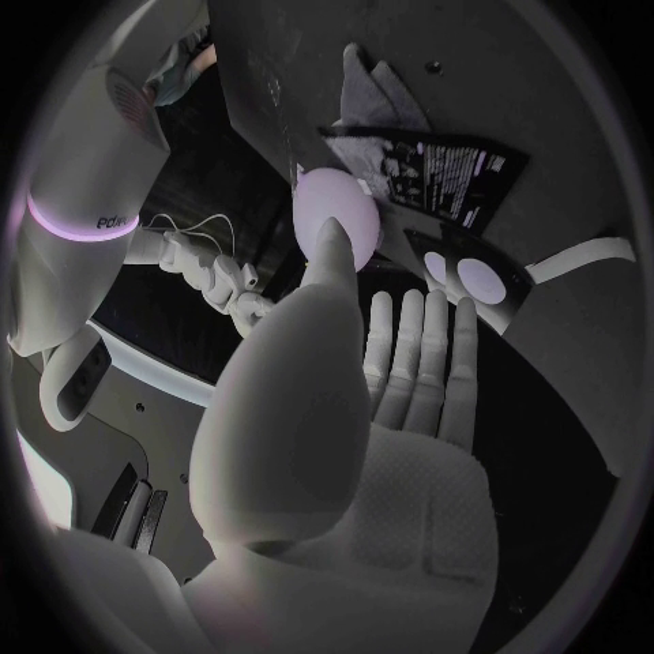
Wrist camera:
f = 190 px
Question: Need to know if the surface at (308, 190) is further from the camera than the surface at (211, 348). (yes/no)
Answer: no

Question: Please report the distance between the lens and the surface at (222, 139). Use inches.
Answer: roughly 30.6 inches

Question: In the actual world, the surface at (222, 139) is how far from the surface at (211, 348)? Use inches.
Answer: roughly 49.3 inches

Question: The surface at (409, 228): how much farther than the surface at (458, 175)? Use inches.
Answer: roughly 6.5 inches

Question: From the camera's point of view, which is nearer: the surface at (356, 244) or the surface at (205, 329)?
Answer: the surface at (356, 244)

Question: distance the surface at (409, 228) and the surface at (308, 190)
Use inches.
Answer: roughly 7.1 inches

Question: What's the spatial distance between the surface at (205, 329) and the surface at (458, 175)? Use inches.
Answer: roughly 63.9 inches

